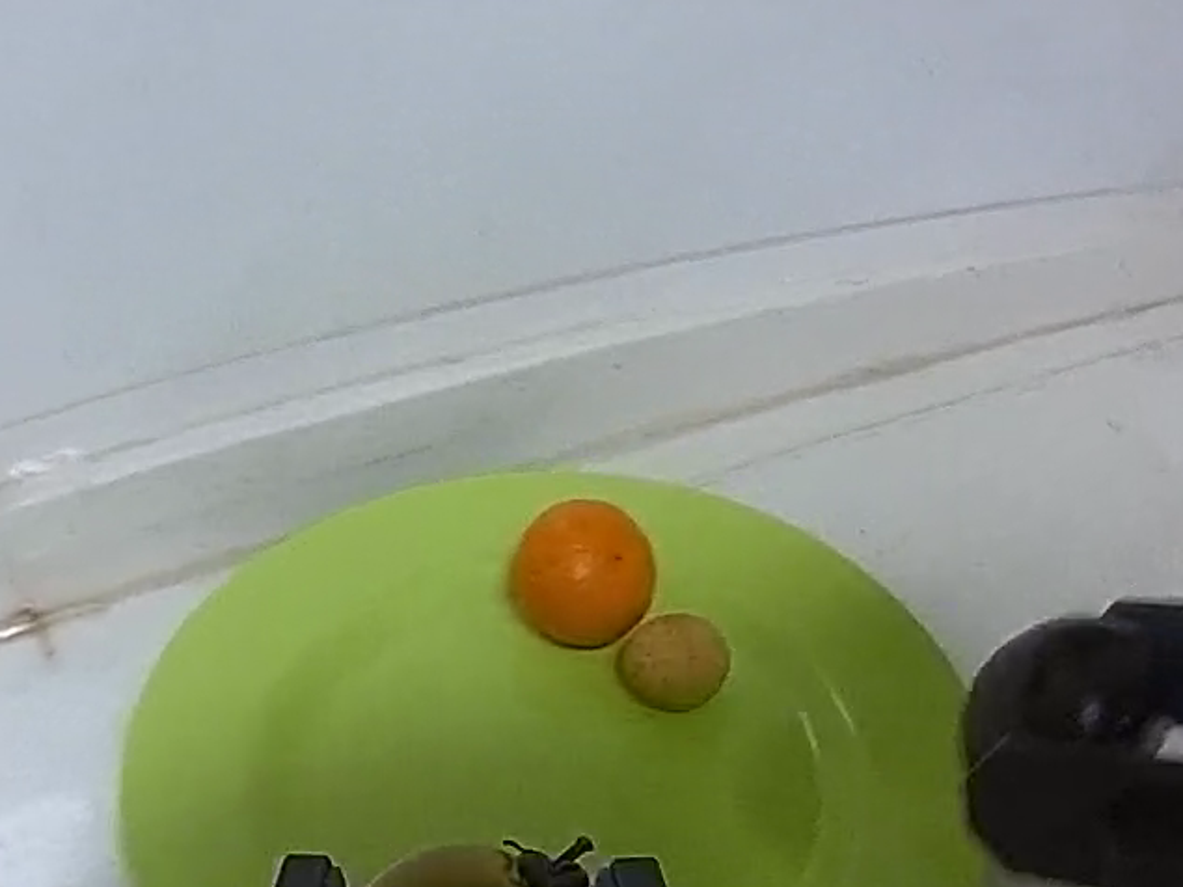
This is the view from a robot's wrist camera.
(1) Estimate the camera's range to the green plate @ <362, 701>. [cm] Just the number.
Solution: 30.5
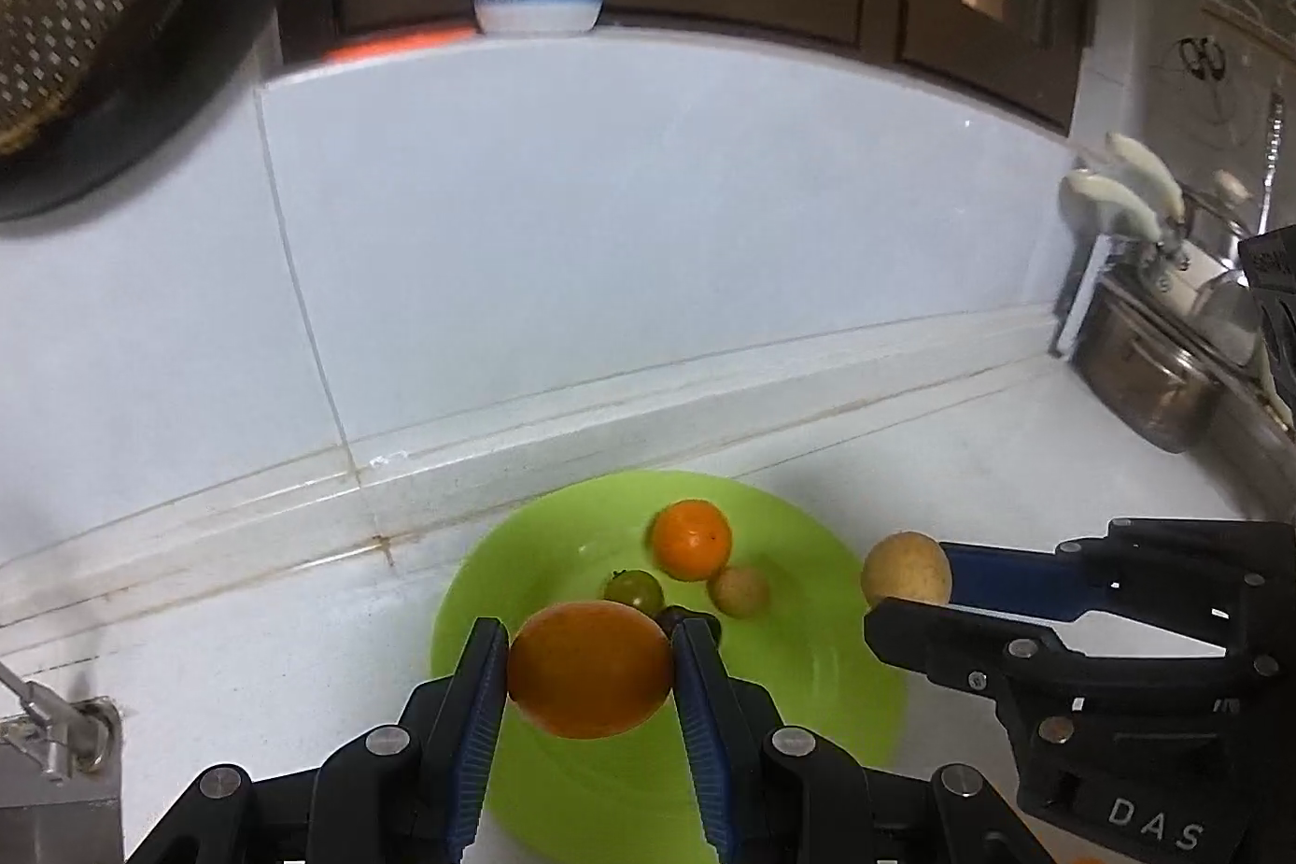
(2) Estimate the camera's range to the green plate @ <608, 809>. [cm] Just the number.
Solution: 19.9
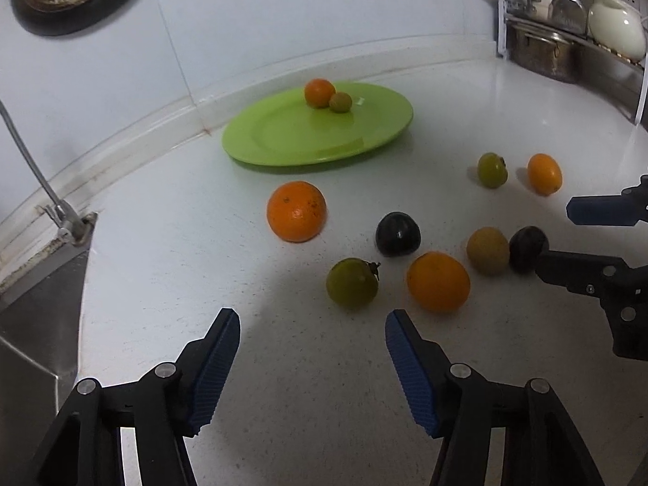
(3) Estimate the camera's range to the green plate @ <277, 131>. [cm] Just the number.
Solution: 32.0
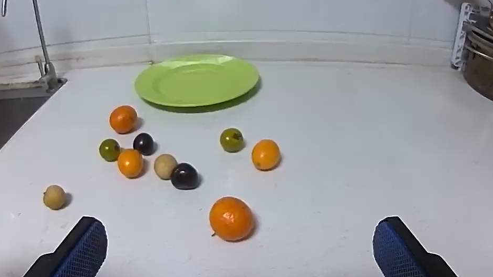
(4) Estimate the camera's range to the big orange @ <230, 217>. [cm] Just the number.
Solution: 27.2
